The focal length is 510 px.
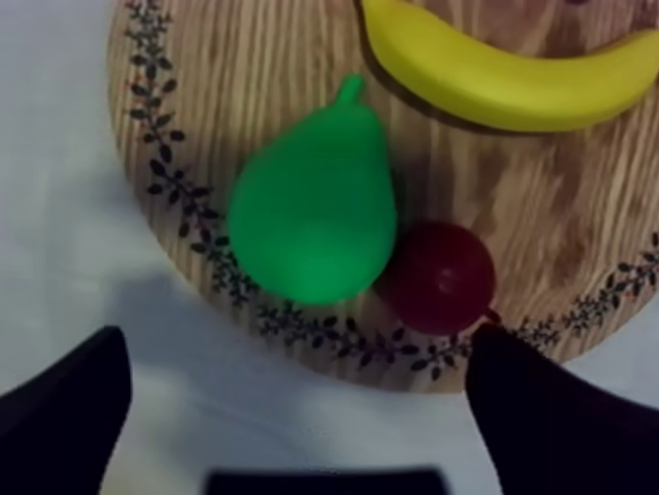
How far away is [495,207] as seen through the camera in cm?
24.6

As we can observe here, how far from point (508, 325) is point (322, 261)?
120 mm

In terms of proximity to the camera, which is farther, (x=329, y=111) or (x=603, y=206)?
(x=603, y=206)

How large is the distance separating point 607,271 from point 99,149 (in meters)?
0.278

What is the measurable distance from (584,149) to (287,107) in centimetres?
15.2

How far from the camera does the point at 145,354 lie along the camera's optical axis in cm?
27.4

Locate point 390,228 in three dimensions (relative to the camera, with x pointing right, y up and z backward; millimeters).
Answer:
(25, 8, -207)

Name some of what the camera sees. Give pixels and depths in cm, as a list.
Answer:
- pear (313, 211): 18.9 cm
- small red fruit (438, 274): 21.1 cm

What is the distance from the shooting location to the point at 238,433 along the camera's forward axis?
28.8 centimetres

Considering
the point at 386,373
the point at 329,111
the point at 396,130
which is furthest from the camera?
the point at 386,373

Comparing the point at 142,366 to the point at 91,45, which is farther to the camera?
the point at 142,366

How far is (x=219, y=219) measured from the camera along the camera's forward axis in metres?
0.241

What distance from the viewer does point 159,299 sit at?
26.4 centimetres

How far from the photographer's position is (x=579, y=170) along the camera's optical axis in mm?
239

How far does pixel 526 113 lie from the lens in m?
0.197

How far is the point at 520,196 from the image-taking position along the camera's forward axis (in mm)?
244

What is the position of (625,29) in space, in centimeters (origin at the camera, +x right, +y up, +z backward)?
(15.5, 11.2, -21.3)

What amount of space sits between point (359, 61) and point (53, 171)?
171 mm
